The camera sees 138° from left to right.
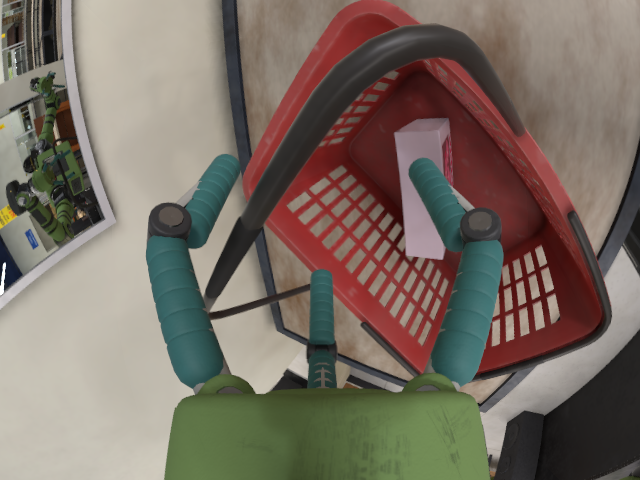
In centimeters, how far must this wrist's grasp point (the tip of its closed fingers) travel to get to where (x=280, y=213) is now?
23.9

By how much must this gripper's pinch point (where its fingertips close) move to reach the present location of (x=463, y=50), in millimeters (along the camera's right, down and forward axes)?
(39, -42, -75)

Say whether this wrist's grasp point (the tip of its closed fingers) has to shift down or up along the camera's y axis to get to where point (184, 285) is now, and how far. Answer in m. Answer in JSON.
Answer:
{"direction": "down", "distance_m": 0.024}

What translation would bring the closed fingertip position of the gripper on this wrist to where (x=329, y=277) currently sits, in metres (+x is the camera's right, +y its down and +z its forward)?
(0.004, 0.035, 0.032)

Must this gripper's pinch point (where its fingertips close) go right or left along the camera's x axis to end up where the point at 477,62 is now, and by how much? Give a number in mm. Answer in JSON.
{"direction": "right", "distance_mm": 48}

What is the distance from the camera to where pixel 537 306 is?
416 millimetres

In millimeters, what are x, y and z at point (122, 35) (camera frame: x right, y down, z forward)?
(-368, -381, 289)

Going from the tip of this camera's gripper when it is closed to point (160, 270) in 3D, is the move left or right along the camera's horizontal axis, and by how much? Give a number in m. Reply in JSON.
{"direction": "left", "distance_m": 0.044}

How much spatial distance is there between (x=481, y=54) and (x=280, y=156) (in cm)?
7.3

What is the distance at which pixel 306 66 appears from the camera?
0.211 meters

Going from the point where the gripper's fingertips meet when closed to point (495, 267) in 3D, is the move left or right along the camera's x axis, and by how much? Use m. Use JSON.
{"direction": "right", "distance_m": 0.048}

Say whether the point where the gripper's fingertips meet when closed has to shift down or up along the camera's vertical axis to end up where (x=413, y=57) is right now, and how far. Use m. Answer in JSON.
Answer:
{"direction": "up", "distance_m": 0.034}

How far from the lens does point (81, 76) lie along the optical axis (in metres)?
0.260

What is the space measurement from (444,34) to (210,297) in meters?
0.187

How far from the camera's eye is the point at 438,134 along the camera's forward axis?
0.260 meters

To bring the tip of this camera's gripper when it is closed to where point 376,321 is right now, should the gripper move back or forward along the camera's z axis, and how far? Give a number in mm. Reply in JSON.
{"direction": "forward", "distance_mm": 226}

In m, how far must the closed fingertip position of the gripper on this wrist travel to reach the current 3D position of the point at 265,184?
0.049

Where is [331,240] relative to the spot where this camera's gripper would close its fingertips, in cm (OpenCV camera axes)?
(2.5, 1.4, 50.0)

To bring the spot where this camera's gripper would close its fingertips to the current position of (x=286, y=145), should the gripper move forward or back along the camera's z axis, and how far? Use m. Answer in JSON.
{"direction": "back", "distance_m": 0.056}
